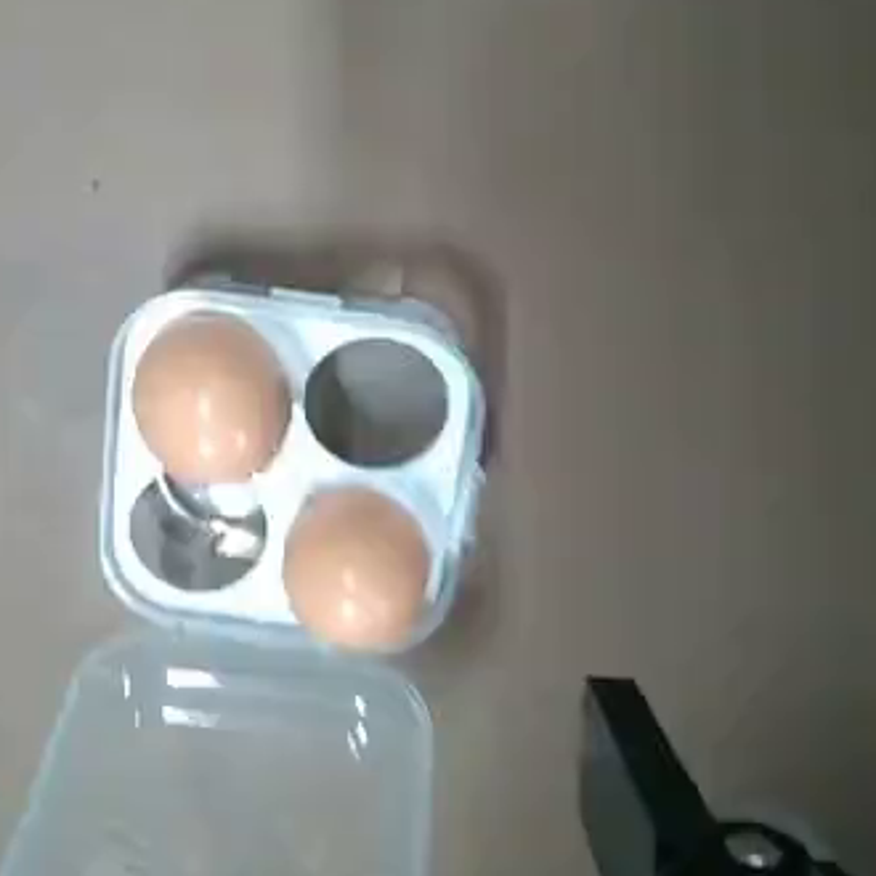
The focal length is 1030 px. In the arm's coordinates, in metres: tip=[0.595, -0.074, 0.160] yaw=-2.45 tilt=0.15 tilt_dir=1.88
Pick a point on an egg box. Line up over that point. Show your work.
Egg box: at (386, 396)
Going straight down, the gripper lands at: (351, 392)
Error right in the image ≈ 0.010 m
Error up in the image ≈ -0.002 m
Image right, in the arm's axes = (cos(yaw), sin(yaw)) = (cos(-2.45), sin(-2.45)) = (-0.770, -0.638)
Image up, in the arm's axes = (-sin(yaw), cos(yaw)) = (0.638, -0.770)
Move = error right × image right + error up × image up = 0.010 × (-0.770, -0.638) + (-0.002) × (0.638, -0.770) = (-0.009, -0.005) m
Target = tip + move = (0.595, -0.074) + (-0.009, -0.005) = (0.586, -0.079) m
Distance to move = √((-0.009)² + (-0.005)²) = 0.010 m
Already lined up (within 0.02 m)? 0.010 < 0.02, so yes
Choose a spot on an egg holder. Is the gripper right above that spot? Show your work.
Egg holder: at (434, 484)
Going straight down, the gripper lands at: (351, 392)
Error right in the image ≈ 0.025 m
Error up in the image ≈ -0.023 m
Image right, in the arm's axes = (cos(yaw), sin(yaw)) = (cos(-2.45), sin(-2.45)) = (-0.770, -0.638)
Image up, in the arm's axes = (-sin(yaw), cos(yaw)) = (0.638, -0.770)
Move = error right × image right + error up × image up = 0.025 × (-0.770, -0.638) + (-0.023) × (0.638, -0.770) = (-0.034, 0.002) m
Target = tip + move = (0.595, -0.074) + (-0.034, 0.002) = (0.561, -0.072) m
Distance to move = √((-0.034)² + 0.002²) = 0.034 m
Lined up (within 0.02 m)? 0.034 ≥ 0.02, so no
